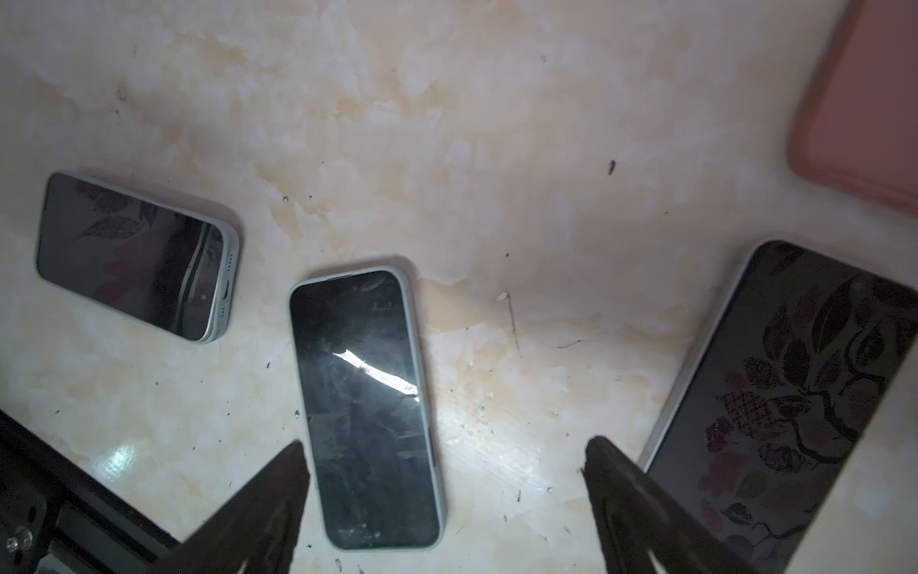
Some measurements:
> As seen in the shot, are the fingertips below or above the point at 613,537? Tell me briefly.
The fingertips appear above the point at 613,537 in the shot.
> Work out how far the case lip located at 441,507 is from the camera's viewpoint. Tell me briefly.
Its depth is about 18.0 centimetres.
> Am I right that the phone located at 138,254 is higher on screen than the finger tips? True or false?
True.
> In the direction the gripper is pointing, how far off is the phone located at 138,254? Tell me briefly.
The phone located at 138,254 is 12.5 centimetres ahead.
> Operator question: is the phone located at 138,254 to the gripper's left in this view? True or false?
True.
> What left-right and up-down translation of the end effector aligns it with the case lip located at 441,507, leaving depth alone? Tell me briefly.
It needs 0.4 centimetres left and 10.1 centimetres down.
